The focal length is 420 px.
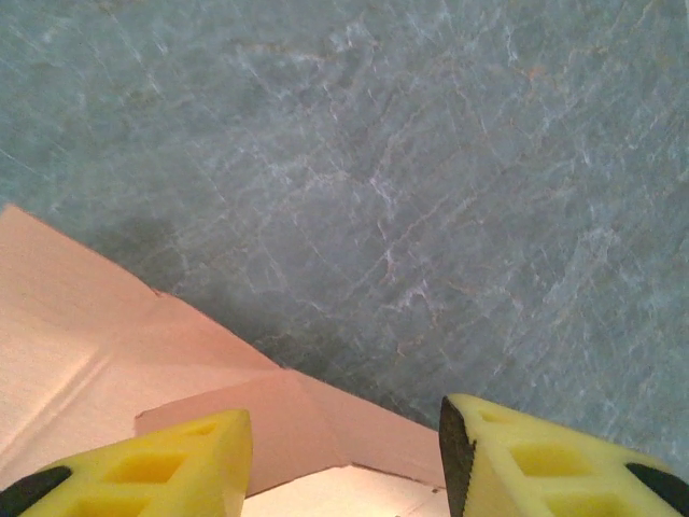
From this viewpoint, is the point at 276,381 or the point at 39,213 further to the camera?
the point at 39,213

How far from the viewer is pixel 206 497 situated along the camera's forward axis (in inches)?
2.51

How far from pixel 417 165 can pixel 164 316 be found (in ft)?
0.61

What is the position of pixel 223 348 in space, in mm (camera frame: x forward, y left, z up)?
(126, 35, -27)

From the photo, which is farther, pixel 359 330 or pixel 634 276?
pixel 634 276

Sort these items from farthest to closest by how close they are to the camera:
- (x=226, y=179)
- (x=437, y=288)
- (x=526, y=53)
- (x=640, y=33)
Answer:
(x=640, y=33)
(x=526, y=53)
(x=437, y=288)
(x=226, y=179)

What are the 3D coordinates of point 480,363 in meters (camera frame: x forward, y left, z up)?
(0.291, -0.097, -0.072)

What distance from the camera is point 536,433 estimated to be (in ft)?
0.22

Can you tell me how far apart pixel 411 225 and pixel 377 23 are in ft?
0.40

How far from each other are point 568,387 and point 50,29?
39.4 cm

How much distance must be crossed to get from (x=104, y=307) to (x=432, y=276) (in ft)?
0.65

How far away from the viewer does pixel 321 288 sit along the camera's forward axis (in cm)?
23.8

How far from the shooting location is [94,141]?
18.9cm

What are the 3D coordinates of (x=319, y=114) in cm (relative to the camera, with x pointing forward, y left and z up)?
(23.3, 1.1, 8.0)

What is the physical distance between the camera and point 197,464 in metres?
0.06

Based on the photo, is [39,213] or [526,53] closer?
[39,213]

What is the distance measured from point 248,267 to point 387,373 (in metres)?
0.11

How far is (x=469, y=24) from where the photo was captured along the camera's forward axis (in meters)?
0.27

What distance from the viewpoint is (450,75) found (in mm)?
269

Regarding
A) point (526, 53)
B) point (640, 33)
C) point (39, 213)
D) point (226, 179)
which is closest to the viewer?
point (39, 213)

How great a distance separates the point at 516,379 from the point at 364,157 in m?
0.20

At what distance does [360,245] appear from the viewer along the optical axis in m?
0.25

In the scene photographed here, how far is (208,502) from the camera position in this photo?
0.07 metres
